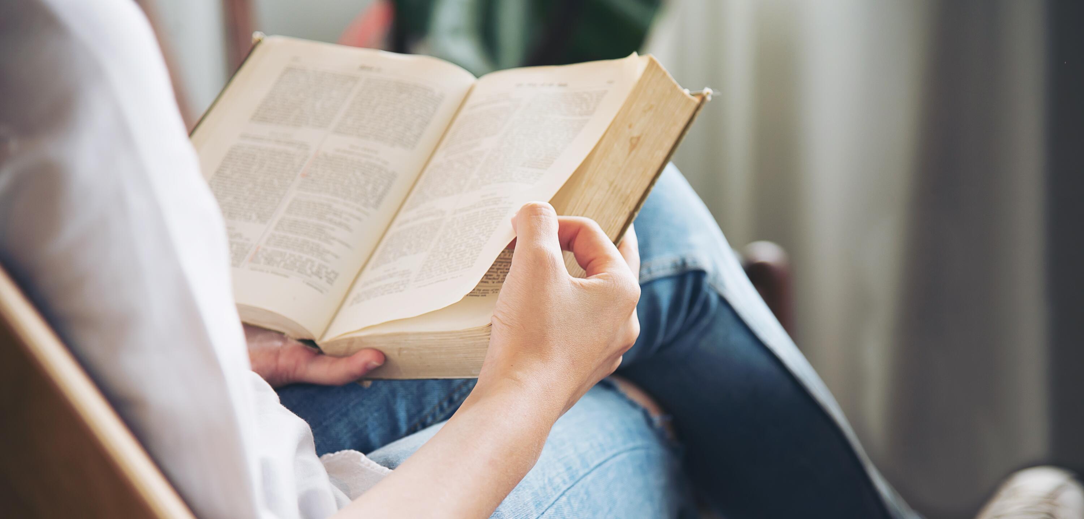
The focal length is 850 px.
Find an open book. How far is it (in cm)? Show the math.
Location: (417, 184)
Opposite edges: (231, 228), (699, 106)
Size in the image = sqrt((699 - 231)^2 + (228 - 106)^2) = 484 px
True size ≈ 28.0 cm
Depth = focal length * true size / size in the image = 850 * 28.0 / 484 = 49.2 cm
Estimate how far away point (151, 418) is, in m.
0.261
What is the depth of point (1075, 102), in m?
0.675
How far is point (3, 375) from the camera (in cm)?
22.9
